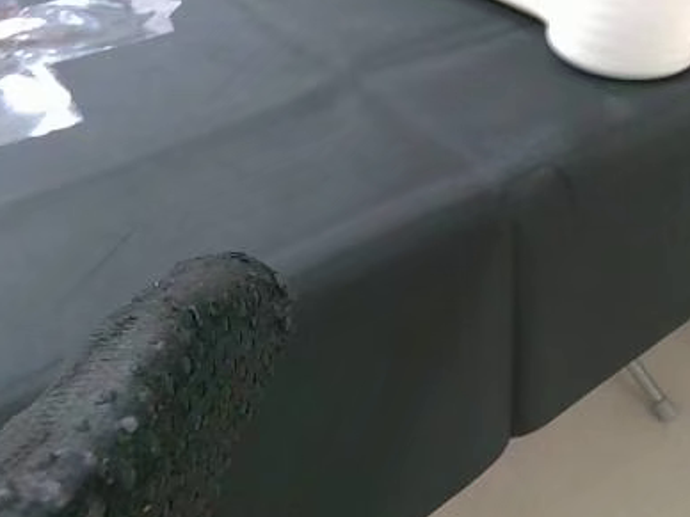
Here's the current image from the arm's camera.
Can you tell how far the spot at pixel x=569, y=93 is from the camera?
0.247 m
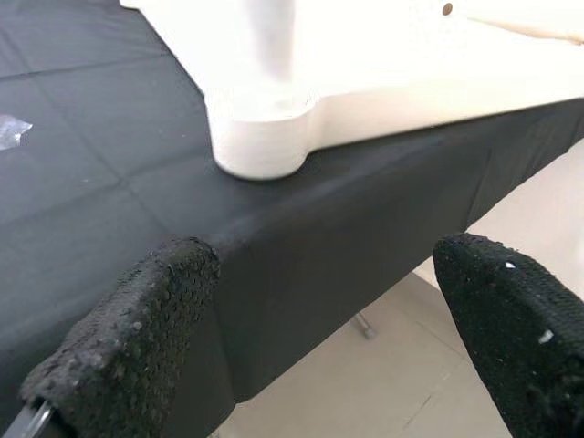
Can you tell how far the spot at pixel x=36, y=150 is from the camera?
0.228 m
